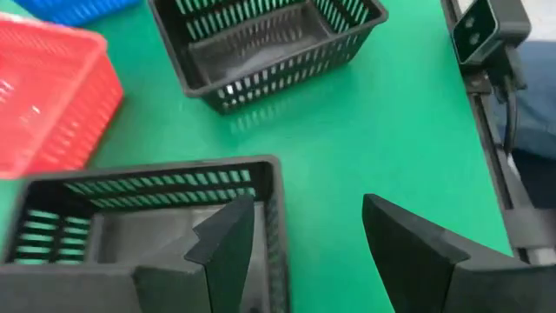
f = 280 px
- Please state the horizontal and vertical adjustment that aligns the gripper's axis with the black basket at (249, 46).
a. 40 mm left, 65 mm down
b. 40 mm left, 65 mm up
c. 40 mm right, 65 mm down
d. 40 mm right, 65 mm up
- b.
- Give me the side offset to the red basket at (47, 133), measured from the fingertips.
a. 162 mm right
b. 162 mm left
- b.
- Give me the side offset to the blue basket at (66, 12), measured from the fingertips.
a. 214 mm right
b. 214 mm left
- b.
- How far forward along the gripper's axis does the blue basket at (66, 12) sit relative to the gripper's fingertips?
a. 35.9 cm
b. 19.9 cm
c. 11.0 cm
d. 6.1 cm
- b.
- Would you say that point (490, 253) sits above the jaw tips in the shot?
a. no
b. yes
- a.
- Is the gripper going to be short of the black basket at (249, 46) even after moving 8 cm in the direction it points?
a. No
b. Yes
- b.
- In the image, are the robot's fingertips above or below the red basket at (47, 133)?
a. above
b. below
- b.
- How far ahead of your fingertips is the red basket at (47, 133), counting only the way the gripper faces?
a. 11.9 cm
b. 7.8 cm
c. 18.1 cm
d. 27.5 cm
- b.
